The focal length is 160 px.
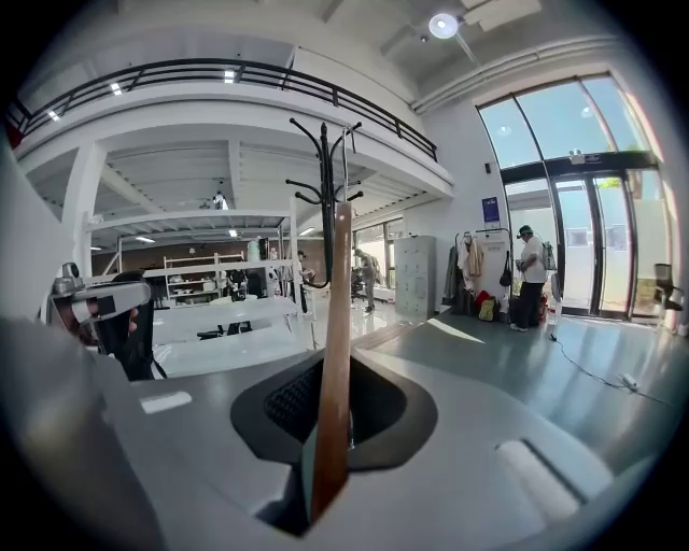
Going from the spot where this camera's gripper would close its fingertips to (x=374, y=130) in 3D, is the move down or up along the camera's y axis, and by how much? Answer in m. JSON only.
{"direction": "up", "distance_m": 1.710}

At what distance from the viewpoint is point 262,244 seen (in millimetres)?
1244

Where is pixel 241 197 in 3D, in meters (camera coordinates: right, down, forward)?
(-1.994, -1.446, 2.710)

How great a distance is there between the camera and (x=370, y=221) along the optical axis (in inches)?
182.95

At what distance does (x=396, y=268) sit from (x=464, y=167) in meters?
2.595

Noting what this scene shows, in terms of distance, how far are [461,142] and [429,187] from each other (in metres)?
1.470

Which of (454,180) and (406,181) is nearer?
(406,181)

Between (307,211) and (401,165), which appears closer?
(401,165)

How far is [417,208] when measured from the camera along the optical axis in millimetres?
3483

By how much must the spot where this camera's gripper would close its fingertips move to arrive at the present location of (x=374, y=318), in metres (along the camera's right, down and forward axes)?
(0.688, 1.000, 3.457)

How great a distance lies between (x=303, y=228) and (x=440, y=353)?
418.4 centimetres

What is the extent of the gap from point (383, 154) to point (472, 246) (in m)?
2.131

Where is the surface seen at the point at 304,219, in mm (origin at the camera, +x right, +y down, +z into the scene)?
(-1031, -1362, 4039)

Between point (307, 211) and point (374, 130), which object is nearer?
point (374, 130)

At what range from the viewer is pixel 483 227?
240.0 centimetres

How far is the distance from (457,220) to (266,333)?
3.761 metres

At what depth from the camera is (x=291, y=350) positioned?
133.3 centimetres

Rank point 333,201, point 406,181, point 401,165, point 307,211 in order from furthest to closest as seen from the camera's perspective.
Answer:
point 307,211, point 406,181, point 401,165, point 333,201

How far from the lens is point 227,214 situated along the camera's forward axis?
3.483 feet

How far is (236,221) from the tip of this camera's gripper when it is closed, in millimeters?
1683

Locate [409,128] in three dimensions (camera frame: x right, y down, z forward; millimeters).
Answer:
(1223, -2667, 2328)

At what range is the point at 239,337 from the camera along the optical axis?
1.544 m

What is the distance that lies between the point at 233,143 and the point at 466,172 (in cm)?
378.6

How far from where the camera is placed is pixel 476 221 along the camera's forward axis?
2.498 meters

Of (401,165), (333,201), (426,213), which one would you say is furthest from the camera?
(426,213)

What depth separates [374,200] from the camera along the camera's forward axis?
12.108 ft

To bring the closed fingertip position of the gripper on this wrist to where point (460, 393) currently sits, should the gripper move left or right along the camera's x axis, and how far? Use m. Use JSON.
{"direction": "right", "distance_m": 0.908}
